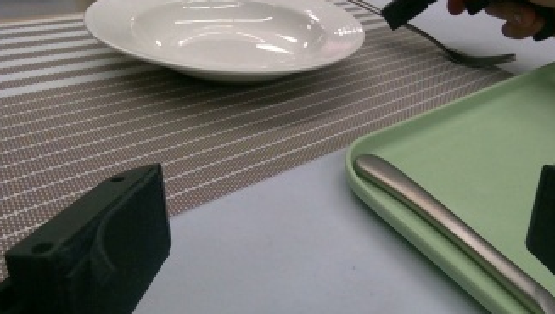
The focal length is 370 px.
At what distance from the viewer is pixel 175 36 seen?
326 mm

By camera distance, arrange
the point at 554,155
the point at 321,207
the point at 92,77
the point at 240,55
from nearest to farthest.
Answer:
the point at 321,207 → the point at 554,155 → the point at 92,77 → the point at 240,55

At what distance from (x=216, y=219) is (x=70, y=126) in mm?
118

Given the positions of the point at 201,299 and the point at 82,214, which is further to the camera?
the point at 201,299

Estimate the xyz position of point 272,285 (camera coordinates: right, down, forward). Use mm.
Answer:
(-2, 53, 150)

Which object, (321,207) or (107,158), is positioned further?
(107,158)

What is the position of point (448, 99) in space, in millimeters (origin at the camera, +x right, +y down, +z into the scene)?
(140, -47, 291)

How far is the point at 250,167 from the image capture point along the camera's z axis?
209mm

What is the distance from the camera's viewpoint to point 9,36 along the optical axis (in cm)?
32.7

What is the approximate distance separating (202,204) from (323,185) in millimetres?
64

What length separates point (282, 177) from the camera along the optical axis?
204 mm

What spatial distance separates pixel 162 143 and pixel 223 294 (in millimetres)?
107

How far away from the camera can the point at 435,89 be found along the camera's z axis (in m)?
0.304

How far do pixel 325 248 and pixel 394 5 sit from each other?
0.901ft

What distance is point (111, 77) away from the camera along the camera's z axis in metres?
0.281

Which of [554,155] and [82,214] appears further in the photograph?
[554,155]

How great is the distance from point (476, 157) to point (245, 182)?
14.6 cm

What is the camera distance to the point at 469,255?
0.158 m

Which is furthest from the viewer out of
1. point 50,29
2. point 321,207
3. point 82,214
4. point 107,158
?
point 50,29

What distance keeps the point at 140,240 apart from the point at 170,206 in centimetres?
10.7

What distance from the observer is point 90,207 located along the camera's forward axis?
0.070 m

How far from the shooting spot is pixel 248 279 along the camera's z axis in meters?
0.152

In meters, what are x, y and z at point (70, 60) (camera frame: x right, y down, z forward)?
(-0.158, -0.074, 0.300)
